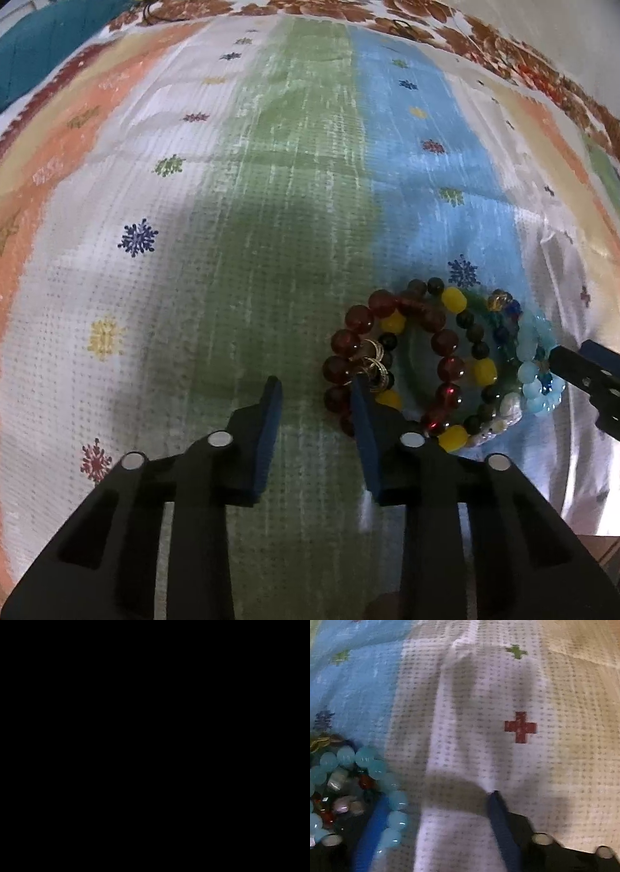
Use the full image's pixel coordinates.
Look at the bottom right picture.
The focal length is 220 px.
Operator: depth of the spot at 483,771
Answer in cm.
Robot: 12.2 cm
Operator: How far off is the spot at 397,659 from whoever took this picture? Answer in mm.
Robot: 151 mm
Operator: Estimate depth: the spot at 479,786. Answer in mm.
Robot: 120 mm
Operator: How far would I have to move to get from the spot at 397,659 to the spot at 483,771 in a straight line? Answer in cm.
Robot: 10.3 cm
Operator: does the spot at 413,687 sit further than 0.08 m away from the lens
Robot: yep
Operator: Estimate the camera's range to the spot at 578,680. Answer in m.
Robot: 0.139 m
